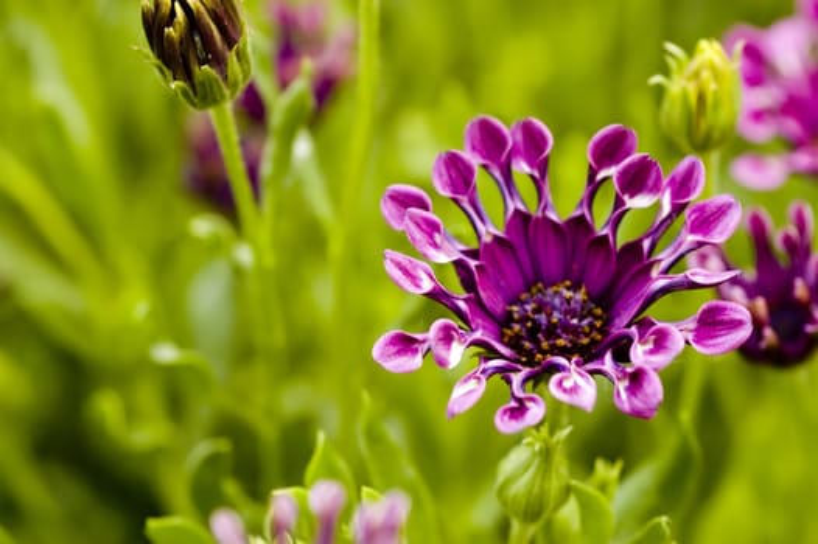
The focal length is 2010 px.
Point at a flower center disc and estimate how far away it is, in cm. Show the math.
Pixel: (552, 324)
Edges: (503, 331), (605, 316)
Apparent size = √((605 - 503)² + (331 - 316)²) = 103 px
True size ≈ 1.5 cm
Distance from the camera = focal length · true size / apparent size = 2010 · 1.5 / 103 = 29.3 cm
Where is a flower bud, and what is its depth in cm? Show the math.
Pixel: (700, 97)
Edges: (695, 151), (703, 39)
Apparent size = √((703 - 695)² + (151 - 39)²) = 112 px
True size ≈ 1.7 cm
Distance from the camera = focal length · true size / apparent size = 2010 · 1.7 / 112 = 30.5 cm
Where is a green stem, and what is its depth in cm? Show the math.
Pixel: (237, 170)
Edges: (220, 104), (255, 247)
Apparent size = √((255 - 220)² + (247 - 104)²) = 147 px
True size ≈ 2.3 cm
Distance from the camera = focal length · true size / apparent size = 2010 · 2.3 / 147 = 31.4 cm
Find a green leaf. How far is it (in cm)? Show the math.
Pixel: (660, 484)
Edges: (616, 535), (697, 442)
Apparent size = √((697 - 616)² + (535 - 442)²) = 123 px
True size ≈ 1.9 cm
Distance from the camera = focal length · true size / apparent size = 2010 · 1.9 / 123 = 31.0 cm
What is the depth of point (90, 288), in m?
0.395
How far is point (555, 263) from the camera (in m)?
0.303
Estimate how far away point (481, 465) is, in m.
0.381
